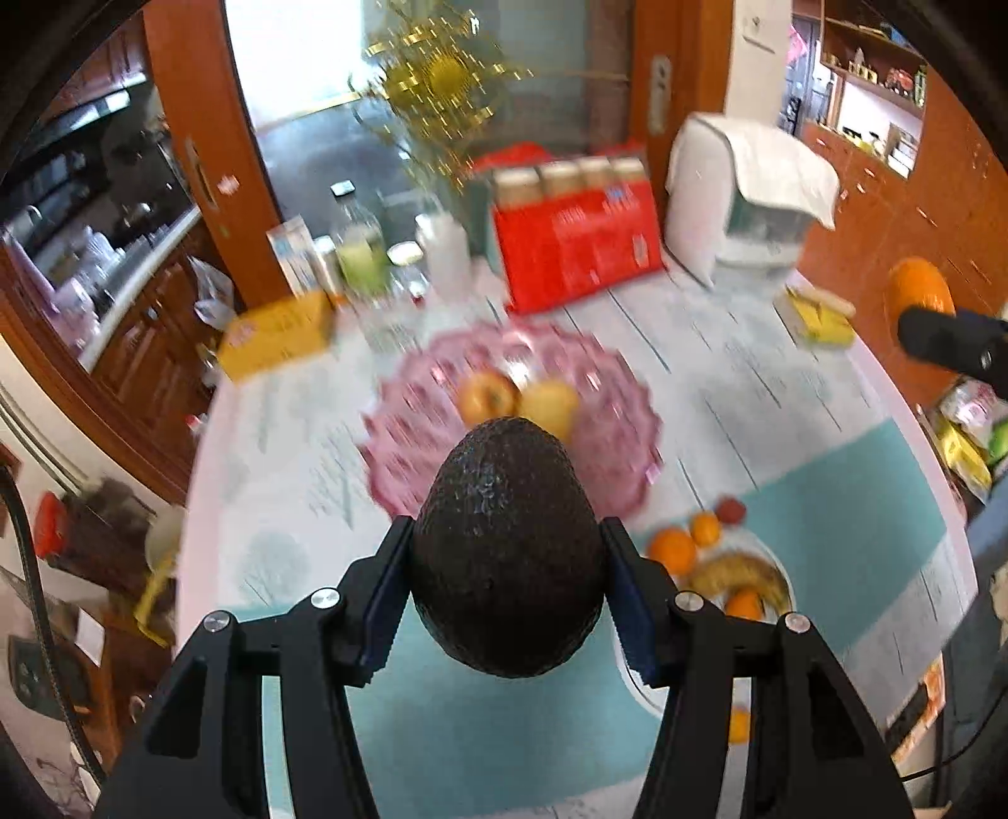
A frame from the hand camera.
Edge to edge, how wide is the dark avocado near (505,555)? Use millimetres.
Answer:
Just about 51 mm.
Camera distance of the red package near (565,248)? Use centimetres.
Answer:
The red package near (565,248) sits about 47.1 cm away.
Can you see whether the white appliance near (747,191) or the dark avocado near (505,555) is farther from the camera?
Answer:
Looks like the white appliance.
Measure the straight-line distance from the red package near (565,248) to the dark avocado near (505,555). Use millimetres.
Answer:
About 475 mm, straight-line.
